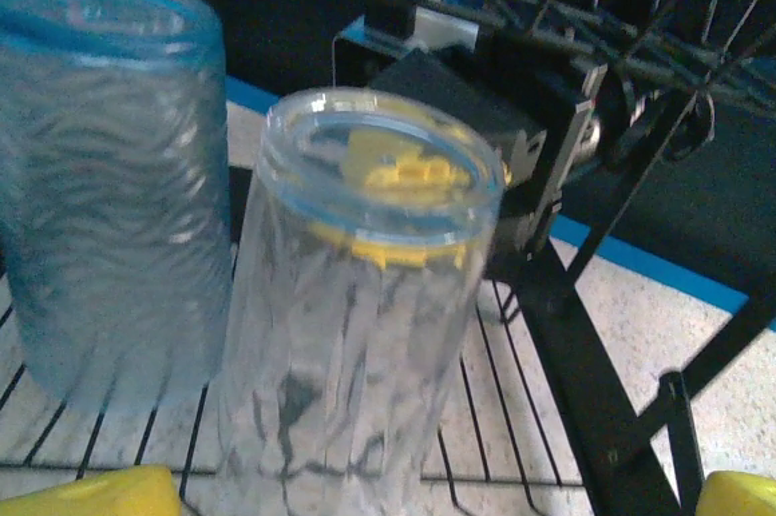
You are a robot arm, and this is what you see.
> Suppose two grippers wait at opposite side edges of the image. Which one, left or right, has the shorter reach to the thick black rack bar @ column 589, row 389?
Right
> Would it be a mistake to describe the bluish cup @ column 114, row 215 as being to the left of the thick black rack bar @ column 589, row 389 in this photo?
No
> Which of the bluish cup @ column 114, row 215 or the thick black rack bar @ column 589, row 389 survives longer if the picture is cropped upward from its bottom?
The bluish cup
